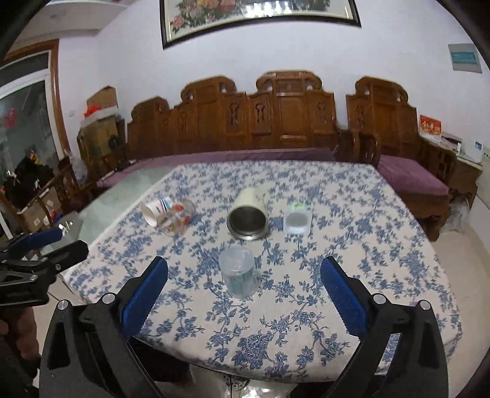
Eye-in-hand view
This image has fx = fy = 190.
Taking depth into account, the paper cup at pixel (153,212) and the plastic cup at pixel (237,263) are 333 millimetres apart.
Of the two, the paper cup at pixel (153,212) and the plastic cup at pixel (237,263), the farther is the paper cup.
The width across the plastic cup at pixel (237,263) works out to 51 millimetres.
